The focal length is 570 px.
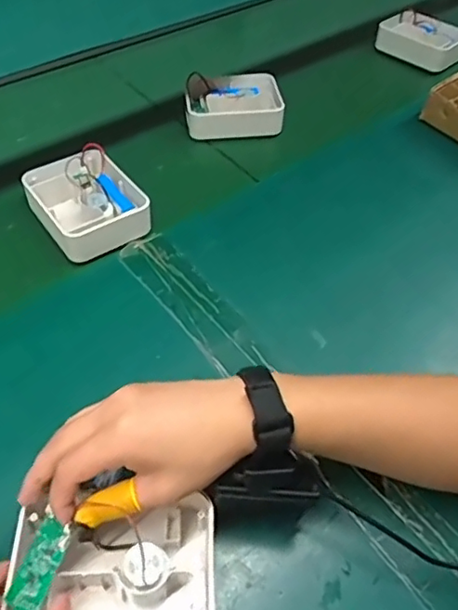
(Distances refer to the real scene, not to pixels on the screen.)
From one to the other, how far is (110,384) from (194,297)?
117mm

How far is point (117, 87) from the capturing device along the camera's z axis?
0.782m

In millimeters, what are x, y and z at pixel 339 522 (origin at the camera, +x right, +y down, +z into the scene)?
(83, 162, 449)

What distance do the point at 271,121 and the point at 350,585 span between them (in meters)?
0.530

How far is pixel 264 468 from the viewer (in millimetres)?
384

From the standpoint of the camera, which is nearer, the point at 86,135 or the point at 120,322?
the point at 120,322

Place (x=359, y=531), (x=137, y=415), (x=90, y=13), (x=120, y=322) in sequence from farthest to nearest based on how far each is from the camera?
1. (x=90, y=13)
2. (x=120, y=322)
3. (x=359, y=531)
4. (x=137, y=415)

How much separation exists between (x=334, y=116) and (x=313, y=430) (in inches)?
19.17

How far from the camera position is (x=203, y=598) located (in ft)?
1.274

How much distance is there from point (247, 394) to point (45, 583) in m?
0.165

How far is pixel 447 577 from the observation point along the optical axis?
0.431 meters

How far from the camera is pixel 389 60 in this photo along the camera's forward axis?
874mm

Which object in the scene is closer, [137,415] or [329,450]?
[137,415]

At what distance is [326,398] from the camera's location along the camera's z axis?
1.324 feet

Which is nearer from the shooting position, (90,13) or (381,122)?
(381,122)

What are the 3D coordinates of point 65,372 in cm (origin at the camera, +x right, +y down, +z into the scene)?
(-14.2, 5.8, 50.3)

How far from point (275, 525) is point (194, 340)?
17.0 cm

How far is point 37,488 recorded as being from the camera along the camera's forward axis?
0.379m

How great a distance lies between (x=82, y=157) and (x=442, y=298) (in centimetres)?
42.7

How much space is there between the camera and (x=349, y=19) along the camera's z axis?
127.0 centimetres

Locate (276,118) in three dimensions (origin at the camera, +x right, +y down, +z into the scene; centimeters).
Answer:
(6.2, -24.4, 72.2)

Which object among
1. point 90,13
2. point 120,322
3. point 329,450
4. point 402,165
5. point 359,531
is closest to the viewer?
point 329,450

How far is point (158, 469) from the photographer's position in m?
0.354
